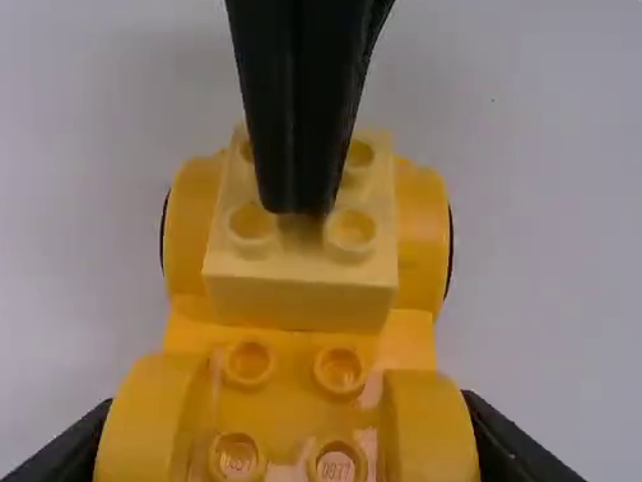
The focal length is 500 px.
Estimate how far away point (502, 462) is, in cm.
6.8
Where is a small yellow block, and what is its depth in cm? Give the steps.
Position in the image: (284, 273)
Opposite edges: (210, 227), (395, 232)
Size in pixels = sqrt((395 - 210)^2 + (232 - 227)^2) = 185 px
Real size: about 3.1 cm
Depth = focal length * real size / size in pixels = 500 * 3.1 / 185 = 8.4 cm
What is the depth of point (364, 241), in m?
0.082
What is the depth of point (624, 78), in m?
0.166
